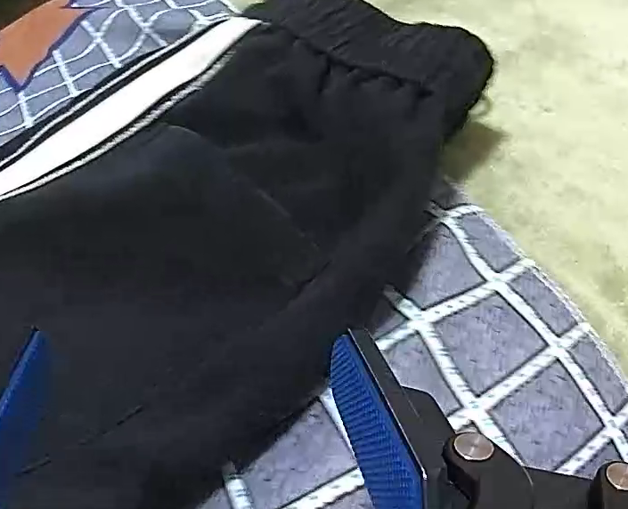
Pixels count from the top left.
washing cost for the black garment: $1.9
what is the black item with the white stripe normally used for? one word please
wearing
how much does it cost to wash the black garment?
it costs $1.9 to wash.
Need the farther of the surface at (486, 14) and the surface at (69, 362) from the camera.
The surface at (486, 14).
Determine whether the green sheet seen at (625, 54) or the checked blanket seen at (492, 357) is closer to the camera.
The checked blanket.
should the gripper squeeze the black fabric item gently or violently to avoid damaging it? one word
gently
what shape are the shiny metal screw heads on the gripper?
round, like discs
